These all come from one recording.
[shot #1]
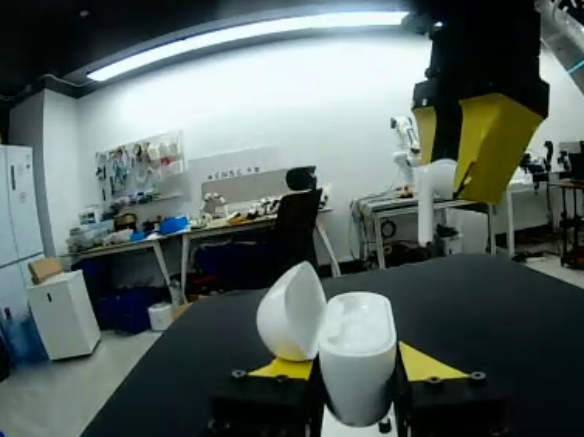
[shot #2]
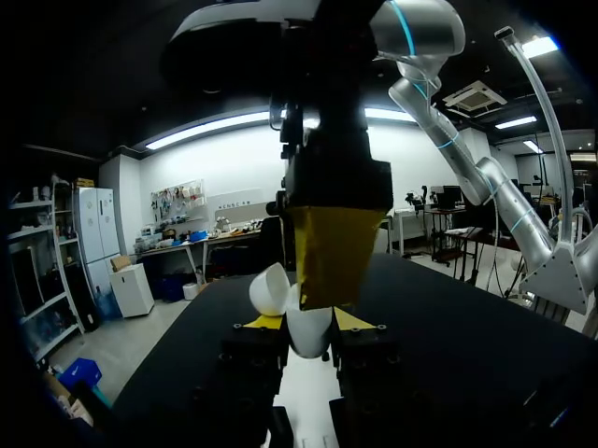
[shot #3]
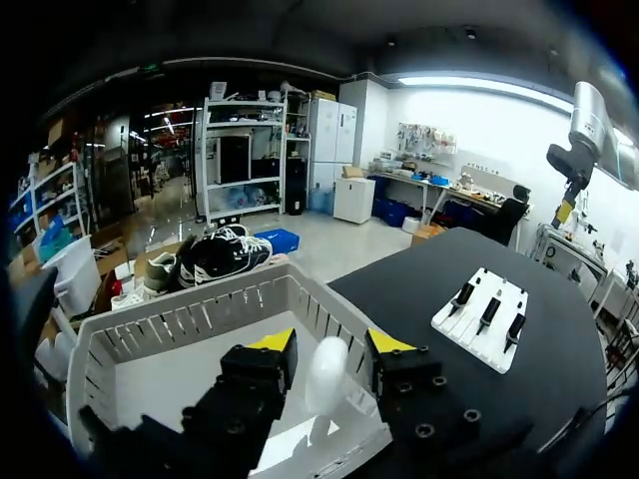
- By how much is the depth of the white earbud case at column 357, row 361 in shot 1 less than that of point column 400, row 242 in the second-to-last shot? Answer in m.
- 2.95 meters
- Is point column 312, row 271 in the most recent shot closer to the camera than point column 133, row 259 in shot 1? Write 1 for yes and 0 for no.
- 1
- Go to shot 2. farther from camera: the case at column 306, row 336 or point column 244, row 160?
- point column 244, row 160
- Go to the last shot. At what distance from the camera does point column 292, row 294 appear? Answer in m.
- 0.30 meters
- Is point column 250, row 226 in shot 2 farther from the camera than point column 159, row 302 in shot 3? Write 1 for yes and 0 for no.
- 1
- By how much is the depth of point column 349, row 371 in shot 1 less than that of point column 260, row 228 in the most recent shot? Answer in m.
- 2.55 meters
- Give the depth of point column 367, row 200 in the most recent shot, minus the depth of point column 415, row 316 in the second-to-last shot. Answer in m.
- 2.57 meters
